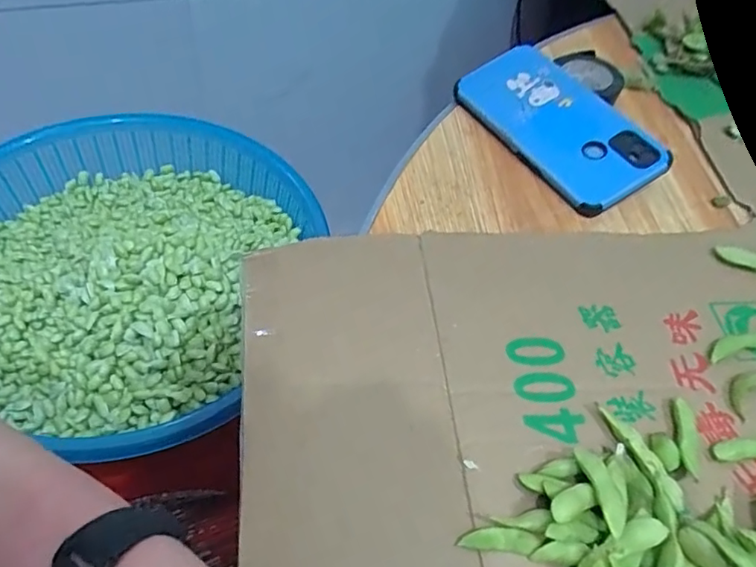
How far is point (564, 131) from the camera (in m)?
0.428
